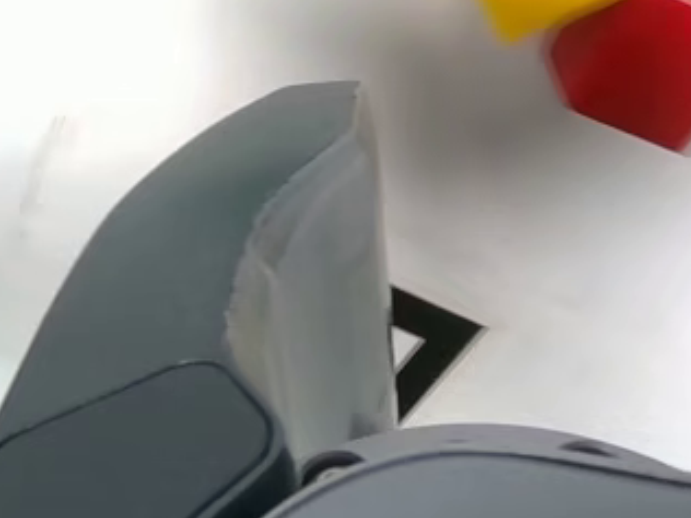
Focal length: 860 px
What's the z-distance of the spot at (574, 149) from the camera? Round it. Approx. 29 cm
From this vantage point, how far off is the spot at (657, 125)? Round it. Approx. 23 cm
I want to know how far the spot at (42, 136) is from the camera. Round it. Approx. 29 cm
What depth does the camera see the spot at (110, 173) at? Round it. Approx. 30 cm
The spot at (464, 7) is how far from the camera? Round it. Approx. 26 cm
